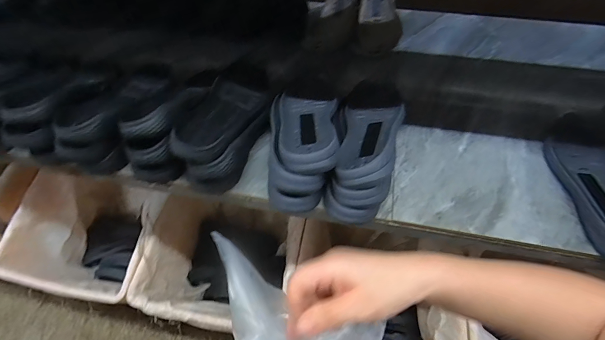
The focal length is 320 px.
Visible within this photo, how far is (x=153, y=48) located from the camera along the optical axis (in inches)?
38.61

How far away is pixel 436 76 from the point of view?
1.042 m

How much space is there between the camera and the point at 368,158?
51.5 cm

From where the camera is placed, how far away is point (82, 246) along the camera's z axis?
4.130 ft

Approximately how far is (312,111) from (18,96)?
0.571m

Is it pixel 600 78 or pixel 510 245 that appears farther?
pixel 600 78

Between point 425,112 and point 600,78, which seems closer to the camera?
point 600,78

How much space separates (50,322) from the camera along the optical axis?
4.308 ft

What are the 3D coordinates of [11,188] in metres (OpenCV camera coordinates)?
(-0.997, 0.063, 1.082)

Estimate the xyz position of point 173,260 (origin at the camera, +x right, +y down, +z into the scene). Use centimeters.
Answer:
(-44.5, 31.3, 110.0)

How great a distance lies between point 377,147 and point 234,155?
9.28 inches

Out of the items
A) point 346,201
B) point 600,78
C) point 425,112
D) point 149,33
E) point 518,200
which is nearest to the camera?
point 346,201

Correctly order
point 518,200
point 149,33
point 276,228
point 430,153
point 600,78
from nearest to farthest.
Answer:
point 518,200, point 430,153, point 600,78, point 149,33, point 276,228

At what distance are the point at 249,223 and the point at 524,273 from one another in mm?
1154

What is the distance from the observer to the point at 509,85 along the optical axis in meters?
0.964

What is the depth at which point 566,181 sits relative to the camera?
571 mm

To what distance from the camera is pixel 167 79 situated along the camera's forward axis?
2.307ft

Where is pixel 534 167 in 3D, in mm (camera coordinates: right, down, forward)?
(432, -5, 605)

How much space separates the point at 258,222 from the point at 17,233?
809mm

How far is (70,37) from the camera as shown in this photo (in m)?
0.860

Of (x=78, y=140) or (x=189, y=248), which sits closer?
(x=78, y=140)

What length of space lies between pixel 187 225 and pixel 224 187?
69.7cm

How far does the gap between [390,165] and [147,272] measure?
0.838 meters
